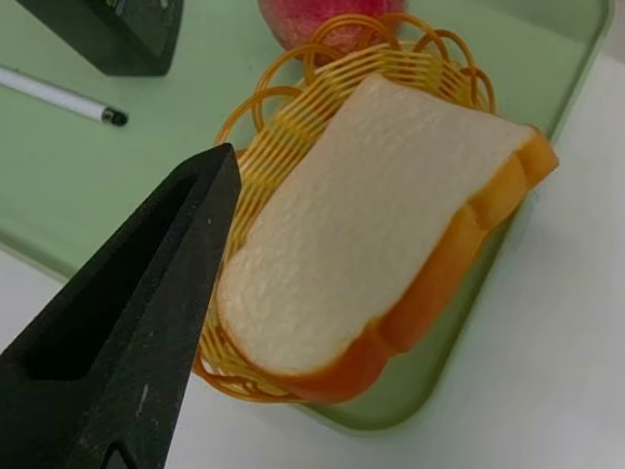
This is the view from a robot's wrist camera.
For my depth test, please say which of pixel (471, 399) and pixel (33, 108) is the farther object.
pixel (33, 108)
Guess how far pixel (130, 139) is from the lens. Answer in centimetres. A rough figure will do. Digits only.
39
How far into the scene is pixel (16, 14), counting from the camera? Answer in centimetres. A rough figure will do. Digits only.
43
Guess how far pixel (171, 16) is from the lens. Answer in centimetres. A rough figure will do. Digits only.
39
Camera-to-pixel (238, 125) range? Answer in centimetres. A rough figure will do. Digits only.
38
